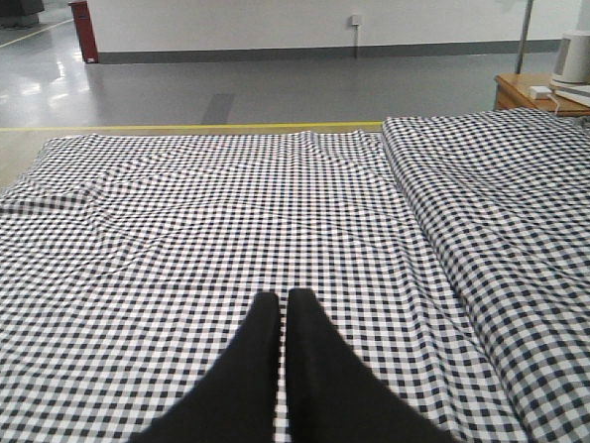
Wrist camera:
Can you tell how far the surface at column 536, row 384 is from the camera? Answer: ~59.0 cm
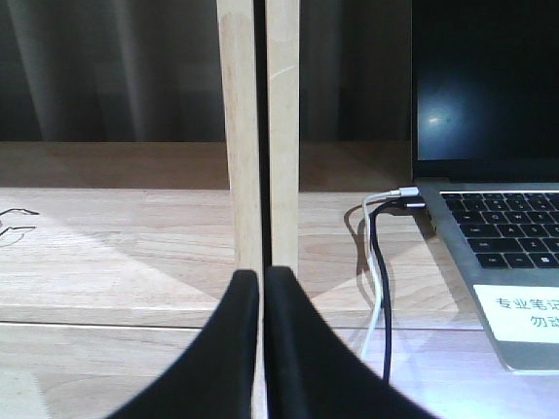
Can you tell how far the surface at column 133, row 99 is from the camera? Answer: ~65.6 cm
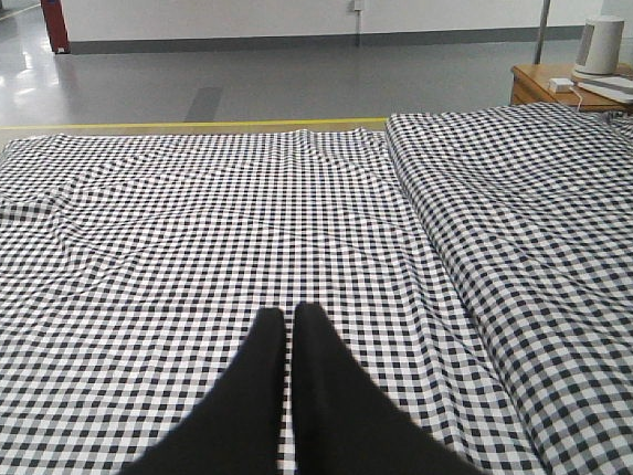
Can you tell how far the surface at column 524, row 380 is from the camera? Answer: ~65.0 cm
